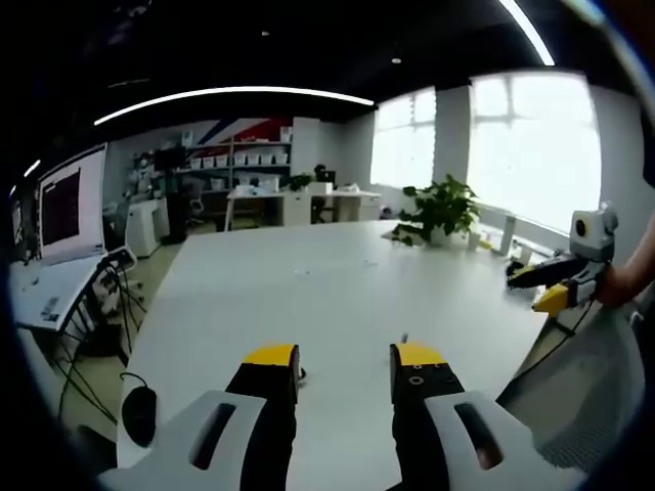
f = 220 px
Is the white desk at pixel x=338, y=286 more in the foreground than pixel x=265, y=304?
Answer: nope
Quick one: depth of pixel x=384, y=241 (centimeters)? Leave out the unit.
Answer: 101.4
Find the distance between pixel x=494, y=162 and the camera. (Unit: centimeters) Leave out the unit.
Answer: 203.1
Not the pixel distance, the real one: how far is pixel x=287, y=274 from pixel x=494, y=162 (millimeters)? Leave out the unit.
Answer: 2752
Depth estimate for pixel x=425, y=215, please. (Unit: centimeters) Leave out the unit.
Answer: 93.8
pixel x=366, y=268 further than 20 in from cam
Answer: yep
